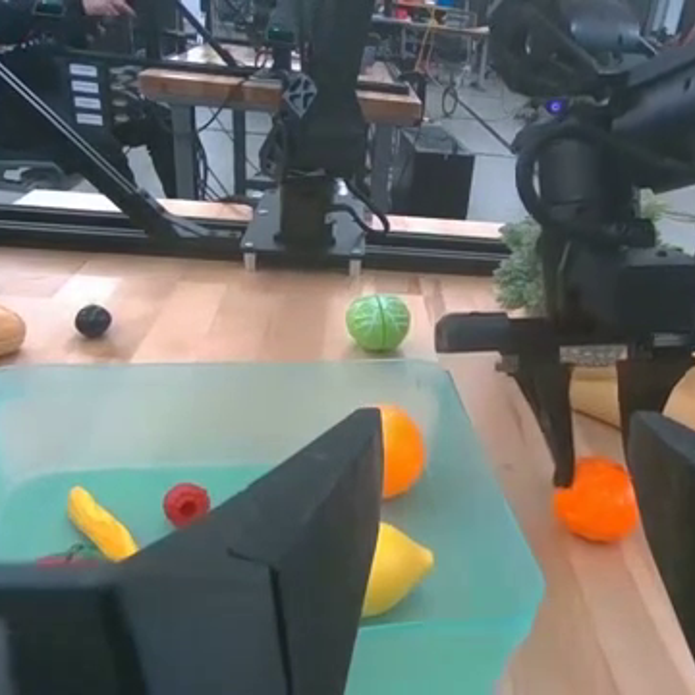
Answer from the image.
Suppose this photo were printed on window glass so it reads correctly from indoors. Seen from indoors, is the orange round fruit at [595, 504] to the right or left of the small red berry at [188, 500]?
right
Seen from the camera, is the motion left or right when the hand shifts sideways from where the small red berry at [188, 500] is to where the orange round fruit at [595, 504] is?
right
